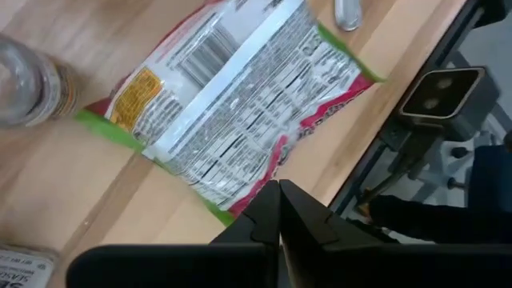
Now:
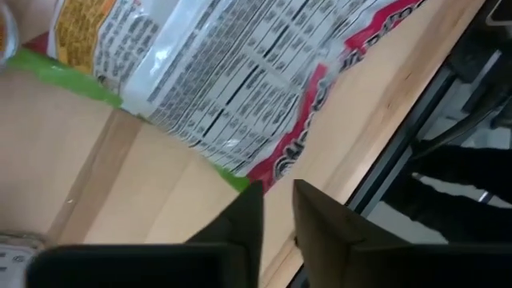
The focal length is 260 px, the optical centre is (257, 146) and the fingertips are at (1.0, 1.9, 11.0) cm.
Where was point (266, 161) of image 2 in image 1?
[244, 199]
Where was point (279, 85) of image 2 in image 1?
[255, 147]
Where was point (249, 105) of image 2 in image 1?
[234, 159]
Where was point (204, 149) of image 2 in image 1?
[201, 187]
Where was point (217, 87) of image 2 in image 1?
[214, 146]
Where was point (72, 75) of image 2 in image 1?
[115, 130]
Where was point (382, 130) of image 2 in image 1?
[333, 181]
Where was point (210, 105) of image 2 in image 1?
[208, 157]
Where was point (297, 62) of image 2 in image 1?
[268, 134]
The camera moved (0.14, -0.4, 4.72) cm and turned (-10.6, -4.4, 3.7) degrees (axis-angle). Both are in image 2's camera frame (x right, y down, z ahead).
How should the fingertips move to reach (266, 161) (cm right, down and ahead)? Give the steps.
In image 1: (244, 199)
Lens distortion: small
With the camera's turn undone = (244, 199) rotated by (10.6, 4.4, -3.7) degrees = (266, 150)
Disparity in y = 150 - 161 = -11 px
Pixels from centre = 150 - 146 = 4 px
Depth = (focal length * move down - pixels from centre * move ahead) / disparity = (260 * (-0.4) - 4 * 4.72) / (-11) = (-104 - 18.88) / (-11) = -122.88 / (-11) = 11.2 cm
Right of the camera = (x - centre x) * depth / focal length = (266 - 257) * 11.2 / 260 = 0.4 cm
Down from the camera = (y - centre y) * depth / focal length = (161 - 146) * 11.2 / 260 = 0.6 cm
From the fingertips = (right, down, depth) - fingertips = (0.4, 0.6, 11.2) - (1.0, 1.9, 11.0) = (-0.6, -1.3, 0.2) cm
Between the fingers? maybe
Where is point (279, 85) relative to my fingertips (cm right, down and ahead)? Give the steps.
In image 1: (255, 147)
Lens distortion: small
With the camera's turn undone = (255, 147) rotated by (10.6, 4.4, -3.7) degrees = (274, 98)
Disparity in y = 98 - 85 = 13 px
Pixels from centre = 98 - 146 = -48 px
Depth = (focal length * move down - pixels from centre * move ahead) / disparity = (260 * (-0.4) - (-48) * 4.72) / 13 = (-104 - (-226.56)) / 13 = 122.56 / 13 = 9.4 cm
Right of the camera = (x - centre x) * depth / focal length = (279 - 257) * 9.4 / 260 = 0.8 cm
Down from the camera = (y - centre y) * depth / focal length = (85 - 146) * 9.4 / 260 = -2.2 cm
From the fingertips = (right, down, depth) - fingertips = (0.8, -2.2, 9.4) - (1.0, 1.9, 11.0) = (-0.2, -4.1, -1.6) cm
Between the fingers? no
